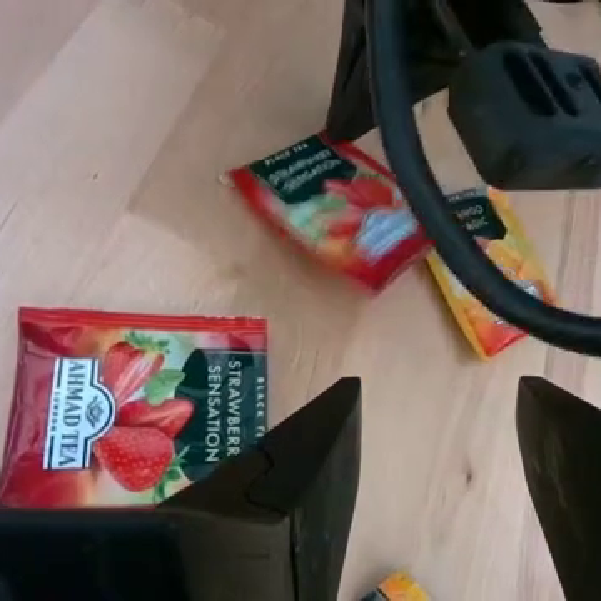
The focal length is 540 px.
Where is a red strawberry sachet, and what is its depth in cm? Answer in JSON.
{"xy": [141, 391], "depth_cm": 17.1}
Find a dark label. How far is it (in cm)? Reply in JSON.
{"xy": [308, 164], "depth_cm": 22.3}
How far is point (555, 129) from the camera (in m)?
0.131
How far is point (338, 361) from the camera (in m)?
0.208
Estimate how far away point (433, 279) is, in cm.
23.9
